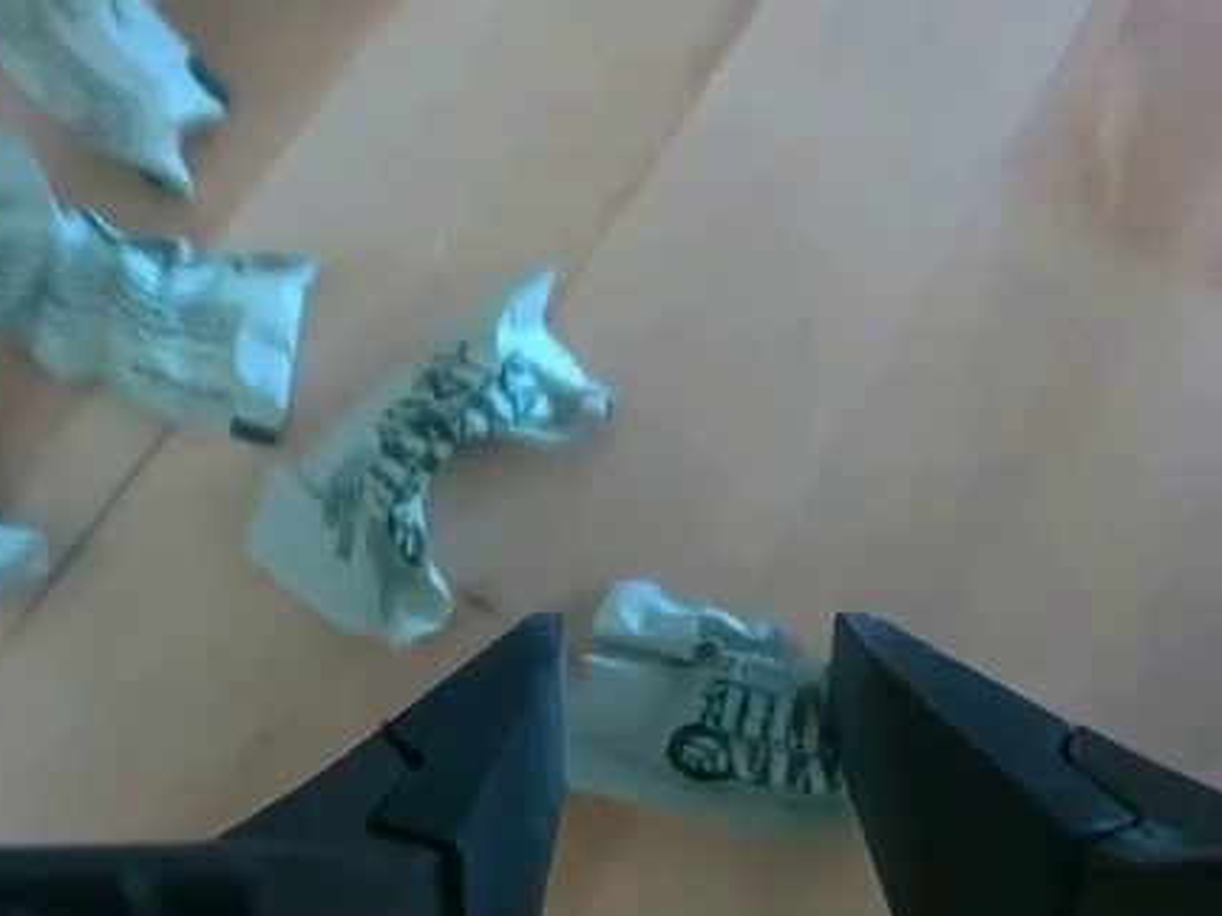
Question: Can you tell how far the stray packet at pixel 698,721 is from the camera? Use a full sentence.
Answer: Along the camera's viewing axis, the stray packet at pixel 698,721 is 10.3 centimeters out.

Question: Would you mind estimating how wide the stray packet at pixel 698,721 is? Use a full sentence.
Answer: Measured across, the stray packet at pixel 698,721 comes to 2.9 centimeters.

